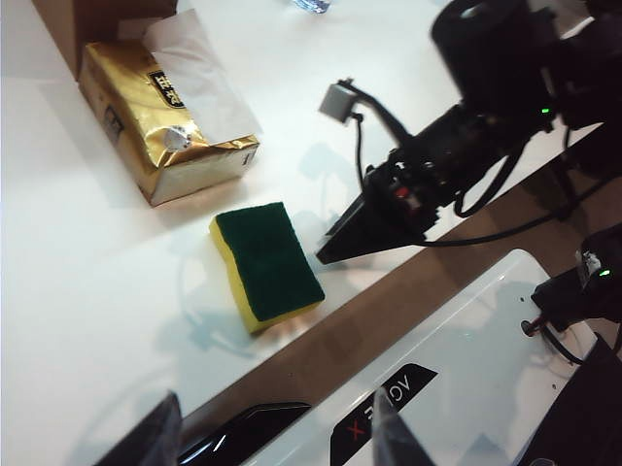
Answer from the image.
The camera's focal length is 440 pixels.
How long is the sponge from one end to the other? around 10.6 centimetres
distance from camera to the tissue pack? around 35.5 centimetres
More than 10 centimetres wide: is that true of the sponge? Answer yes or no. no
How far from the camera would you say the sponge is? around 37.8 centimetres
